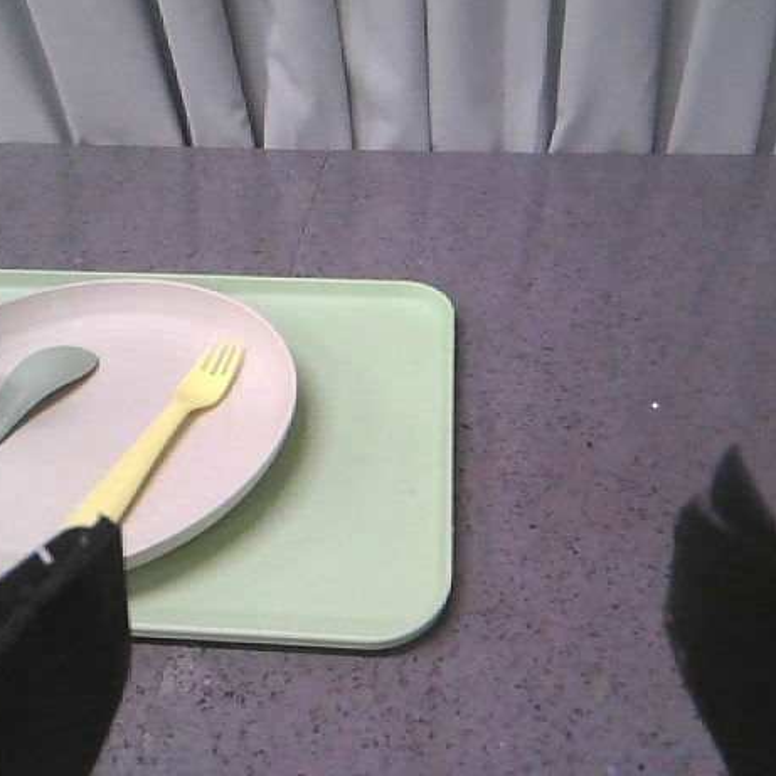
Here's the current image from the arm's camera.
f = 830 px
Input: From the camera's point of view, which way should the gripper move to reach the pale yellow fork @ (x=207, y=381), right or left?
Output: left
Input: When the gripper slides sideways to push the pale yellow fork @ (x=207, y=381), which side of the gripper trails, left or right, from the camera's view?
Output: right
